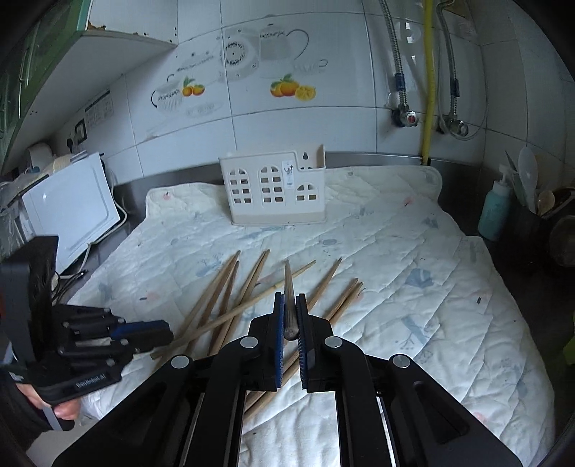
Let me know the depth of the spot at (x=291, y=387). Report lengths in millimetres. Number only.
172
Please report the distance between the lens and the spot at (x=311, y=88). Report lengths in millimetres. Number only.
392
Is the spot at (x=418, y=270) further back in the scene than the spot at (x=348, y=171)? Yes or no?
No.
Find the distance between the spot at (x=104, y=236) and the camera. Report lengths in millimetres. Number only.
508
